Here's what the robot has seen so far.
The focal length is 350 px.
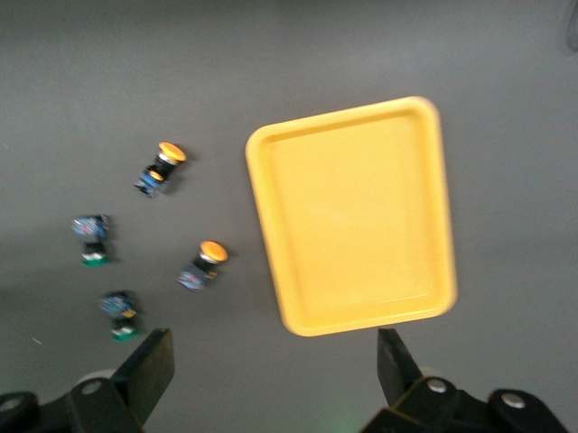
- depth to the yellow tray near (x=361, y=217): 540 mm
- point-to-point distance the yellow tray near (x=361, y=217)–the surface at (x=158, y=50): 384 mm
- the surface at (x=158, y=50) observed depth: 493 mm
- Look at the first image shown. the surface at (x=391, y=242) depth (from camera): 549 mm
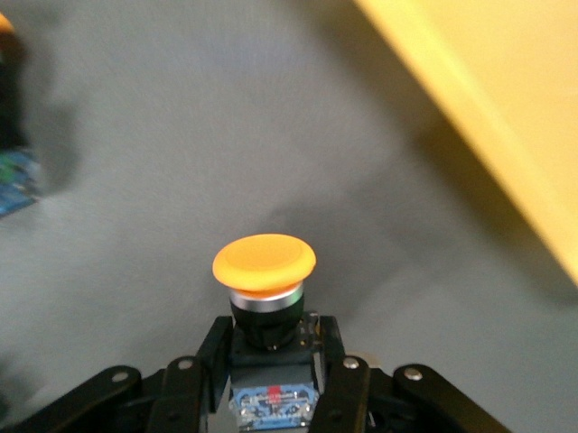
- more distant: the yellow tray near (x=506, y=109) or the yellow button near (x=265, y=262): The yellow tray
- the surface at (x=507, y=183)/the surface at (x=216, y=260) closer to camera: The surface at (x=216, y=260)
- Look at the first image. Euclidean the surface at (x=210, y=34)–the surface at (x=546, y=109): 488 mm
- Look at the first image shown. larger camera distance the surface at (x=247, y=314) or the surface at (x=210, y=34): The surface at (x=247, y=314)
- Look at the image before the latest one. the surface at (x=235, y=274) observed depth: 574 mm
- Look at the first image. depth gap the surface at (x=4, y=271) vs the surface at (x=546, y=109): 94 mm
